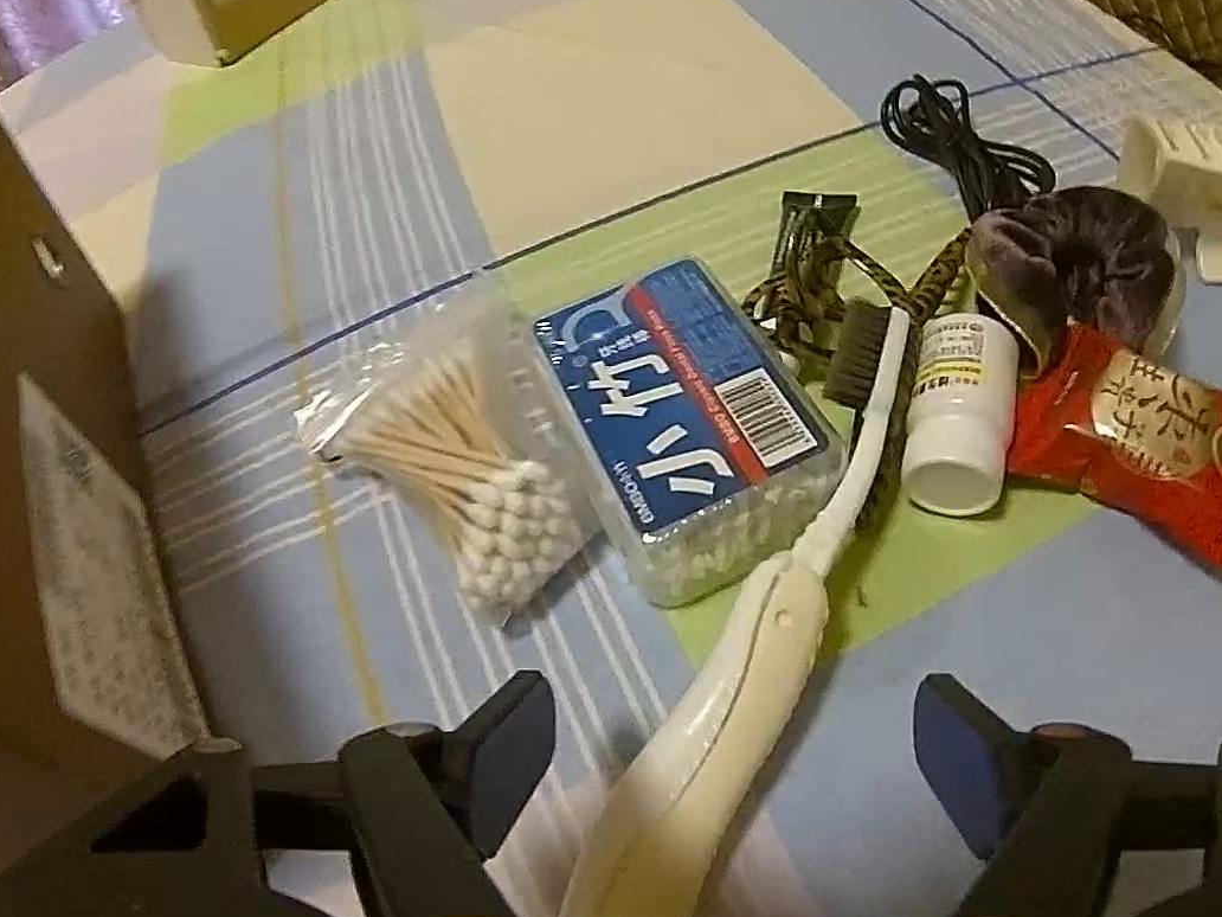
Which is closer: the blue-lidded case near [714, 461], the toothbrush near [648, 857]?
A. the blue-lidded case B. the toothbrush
B
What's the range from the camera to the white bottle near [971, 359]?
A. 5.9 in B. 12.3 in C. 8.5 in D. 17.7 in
C
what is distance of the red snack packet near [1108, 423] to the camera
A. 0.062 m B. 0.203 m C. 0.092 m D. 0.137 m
B
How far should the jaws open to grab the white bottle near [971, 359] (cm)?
2.6 cm
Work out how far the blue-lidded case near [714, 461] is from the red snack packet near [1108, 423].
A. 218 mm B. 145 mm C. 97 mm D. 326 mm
C
